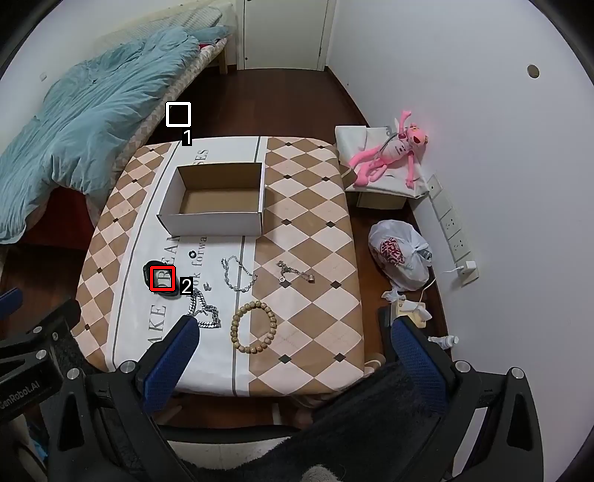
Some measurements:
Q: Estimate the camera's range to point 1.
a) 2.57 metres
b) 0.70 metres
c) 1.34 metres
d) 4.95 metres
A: c
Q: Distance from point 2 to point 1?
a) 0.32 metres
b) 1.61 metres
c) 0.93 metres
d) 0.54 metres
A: b
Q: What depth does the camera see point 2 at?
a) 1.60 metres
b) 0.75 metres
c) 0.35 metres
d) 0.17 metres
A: c
